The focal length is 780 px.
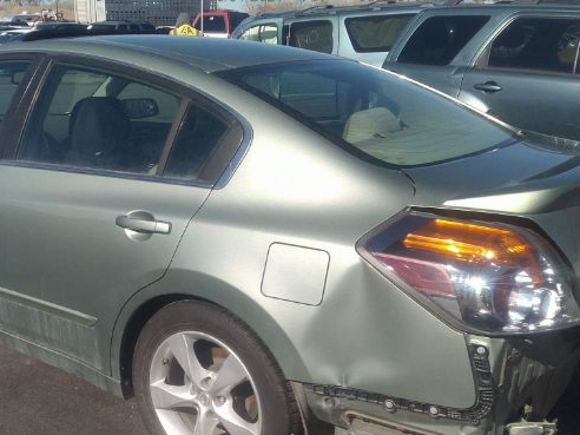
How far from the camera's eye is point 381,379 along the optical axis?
2399 millimetres

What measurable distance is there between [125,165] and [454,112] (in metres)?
1.48

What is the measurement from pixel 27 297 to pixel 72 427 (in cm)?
61

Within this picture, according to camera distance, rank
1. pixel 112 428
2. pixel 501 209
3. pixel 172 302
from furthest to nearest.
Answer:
pixel 112 428, pixel 172 302, pixel 501 209

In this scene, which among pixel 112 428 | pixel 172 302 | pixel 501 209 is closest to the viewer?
pixel 501 209

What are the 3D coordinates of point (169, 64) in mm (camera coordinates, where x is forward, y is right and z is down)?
(3085, -480, -606)

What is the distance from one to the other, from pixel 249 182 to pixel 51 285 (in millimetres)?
1039

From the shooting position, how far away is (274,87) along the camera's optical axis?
307cm

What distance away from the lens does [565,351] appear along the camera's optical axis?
2504 mm

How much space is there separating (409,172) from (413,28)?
5517 mm

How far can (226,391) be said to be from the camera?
2741 millimetres

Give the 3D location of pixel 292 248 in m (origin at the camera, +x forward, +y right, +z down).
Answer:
(2.51, 0.01, 0.10)

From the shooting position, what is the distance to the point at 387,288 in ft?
7.75

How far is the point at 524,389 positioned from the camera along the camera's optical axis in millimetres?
2418

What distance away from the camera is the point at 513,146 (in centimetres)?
321

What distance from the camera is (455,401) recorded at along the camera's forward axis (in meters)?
2.32

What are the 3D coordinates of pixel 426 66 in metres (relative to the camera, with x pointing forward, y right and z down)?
(7.48, 1.25, -1.40)

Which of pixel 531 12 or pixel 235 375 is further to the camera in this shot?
pixel 531 12

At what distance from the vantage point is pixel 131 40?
3466 millimetres

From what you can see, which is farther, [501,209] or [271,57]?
[271,57]

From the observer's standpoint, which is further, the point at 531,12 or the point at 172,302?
the point at 531,12

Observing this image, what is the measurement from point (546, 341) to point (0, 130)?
8.02ft

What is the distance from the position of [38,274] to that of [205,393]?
3.05 feet
